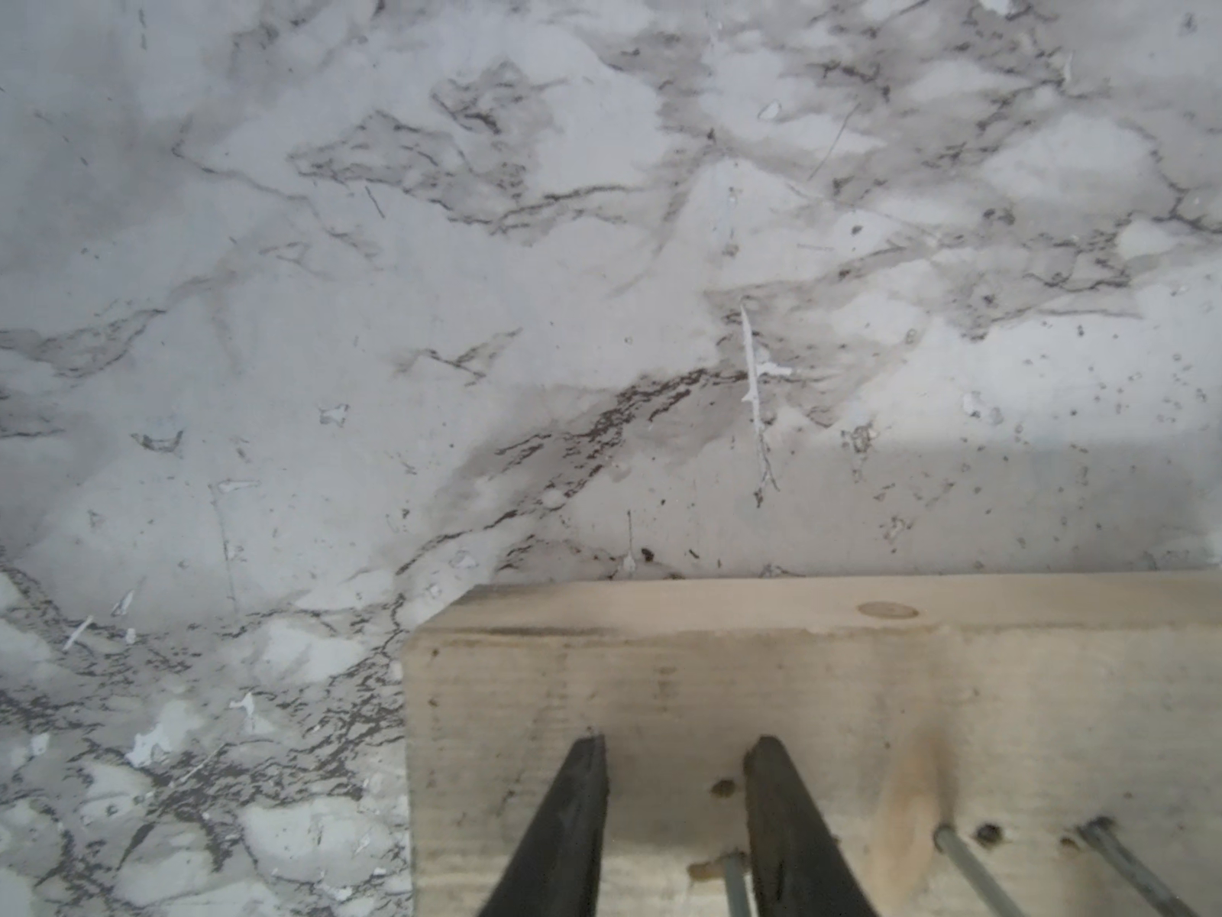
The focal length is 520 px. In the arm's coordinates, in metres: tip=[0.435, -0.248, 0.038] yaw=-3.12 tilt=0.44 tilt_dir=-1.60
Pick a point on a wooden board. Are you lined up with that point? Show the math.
Wooden board: pixel (1181, 704)
Where the gripper would land: (668, 758)
Gap right in the picture ≈ 0.087 m
Gap up in the picture ≈ 0.013 m
Picture right, in the arm's axes = (cos(yaw), sin(yaw)) = (cos(-3.12), sin(-3.12)) = (-1.000, -0.022)
Picture up, in the arm's axes = (-sin(yaw), cos(yaw)) = (0.022, -1.000)
Move = gap right · picture right + gap up · picture up = 0.087 · (-1.000, -0.022) + 0.013 · (0.022, -1.000) = (-0.087, -0.015) m
Target = tip + move = (0.435, -0.248) + (-0.087, -0.015) = (0.348, -0.263) m
Length of the move = √((-0.087)² + (-0.015)²) = 0.088 m
Lined up (within 0.02 m)? 0.088 ≥ 0.02, so no
